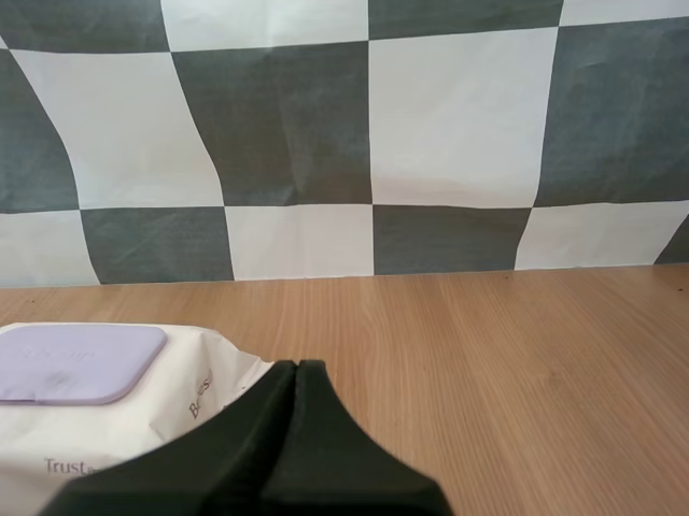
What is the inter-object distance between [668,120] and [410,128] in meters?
0.229

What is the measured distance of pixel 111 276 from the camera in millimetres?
467

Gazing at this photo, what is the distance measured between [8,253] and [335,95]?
399 millimetres

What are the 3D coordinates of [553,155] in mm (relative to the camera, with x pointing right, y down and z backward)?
(192, -100, -385)

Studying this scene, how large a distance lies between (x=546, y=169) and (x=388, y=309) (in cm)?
20.0

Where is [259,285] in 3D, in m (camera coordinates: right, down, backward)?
(-0.095, 0.025, -0.458)

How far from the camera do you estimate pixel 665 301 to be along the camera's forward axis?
0.403 meters

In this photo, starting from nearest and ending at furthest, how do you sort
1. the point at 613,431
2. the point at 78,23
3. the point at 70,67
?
the point at 613,431, the point at 78,23, the point at 70,67

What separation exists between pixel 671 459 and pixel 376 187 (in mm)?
304

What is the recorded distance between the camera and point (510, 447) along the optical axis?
0.268 m

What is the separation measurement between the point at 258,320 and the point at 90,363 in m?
0.176

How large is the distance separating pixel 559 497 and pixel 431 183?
0.273 meters

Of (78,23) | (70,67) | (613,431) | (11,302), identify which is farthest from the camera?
(11,302)

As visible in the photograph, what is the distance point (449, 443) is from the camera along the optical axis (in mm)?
273

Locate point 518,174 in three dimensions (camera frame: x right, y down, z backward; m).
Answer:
(0.163, -0.084, -0.395)

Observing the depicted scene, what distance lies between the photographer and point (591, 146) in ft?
1.250

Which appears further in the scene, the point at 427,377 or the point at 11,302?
the point at 11,302

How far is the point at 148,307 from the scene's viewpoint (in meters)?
0.425

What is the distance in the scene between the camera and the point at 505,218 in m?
0.424

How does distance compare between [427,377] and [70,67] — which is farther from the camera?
[70,67]

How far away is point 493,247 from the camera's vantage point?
44.9cm

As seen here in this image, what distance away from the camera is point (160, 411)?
21.4 cm

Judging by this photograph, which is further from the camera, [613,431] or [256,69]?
[256,69]
